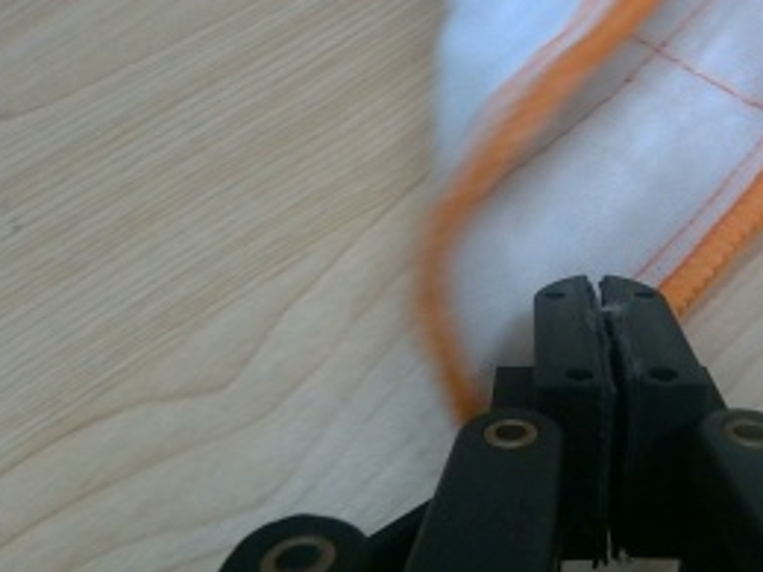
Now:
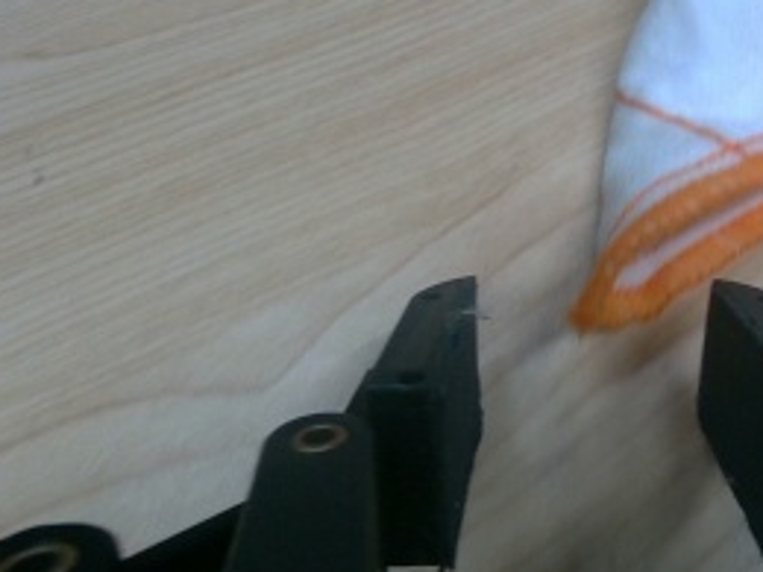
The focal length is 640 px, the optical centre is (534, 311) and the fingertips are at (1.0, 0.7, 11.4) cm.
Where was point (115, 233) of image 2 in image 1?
[86, 265]
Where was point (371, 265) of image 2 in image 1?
[312, 260]
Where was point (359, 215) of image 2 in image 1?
[297, 216]
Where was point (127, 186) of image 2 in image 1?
[92, 222]
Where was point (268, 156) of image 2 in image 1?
[213, 175]
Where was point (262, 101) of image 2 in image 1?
[204, 125]
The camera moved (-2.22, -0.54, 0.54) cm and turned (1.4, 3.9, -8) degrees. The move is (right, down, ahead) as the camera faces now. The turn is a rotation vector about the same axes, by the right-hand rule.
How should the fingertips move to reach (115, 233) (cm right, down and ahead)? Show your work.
Same point in image 1: (86, 265)
Lens distortion: small
With the camera's turn undone = (86, 265) rotated by (-1.4, -3.9, 8) degrees = (30, 211)
Disparity in x = 30 - 115 = -85 px
Pixels from centre = 30 - 534 = -504 px
Depth = (focal length * move right - pixels from centre * move ahead) / disparity = (640 * (-2.22) - (-504) * 0.54) / (-85) = (-1420.8 - (-272.16)) / (-85) = -1148.64 / (-85) = 13.5 cm
Right of the camera = (x - centre x) * depth / focal length = (115 - 534) * 13.5 / 640 = -8.8 cm
Down from the camera = (y - centre y) * depth / focal length = (233 - 311) * 13.5 / 640 = -1.6 cm
Offset = (right, down, depth) - fingertips = (-8.8, -1.6, 13.5) - (1.0, 0.7, 11.4) = (-9.8, -2.3, 2.1) cm
If I closed now, would that point be between the fingertips? no
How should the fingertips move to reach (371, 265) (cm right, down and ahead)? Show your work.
Same point in image 1: (312, 260)
Lens distortion: small
With the camera's turn undone = (312, 260) rotated by (-1.4, -3.9, 8) degrees = (271, 240)
Disparity in x = 271 - 371 = -100 px
Pixels from centre = 271 - 534 = -263 px
Depth = (focal length * move right - pixels from centre * move ahead) / disparity = (640 * (-2.22) - (-263) * 0.54) / (-100) = (-1420.8 - (-142.02)) / (-100) = -1278.78 / (-100) = 12.8 cm
Right of the camera = (x - centre x) * depth / focal length = (371 - 534) * 12.8 / 640 = -3.3 cm
Down from the camera = (y - centre y) * depth / focal length = (265 - 311) * 12.8 / 640 = -0.9 cm
Offset = (right, down, depth) - fingertips = (-3.3, -0.9, 12.8) - (1.0, 0.7, 11.4) = (-4.3, -1.6, 1.4) cm
If I closed now, would that point be between the fingertips? no
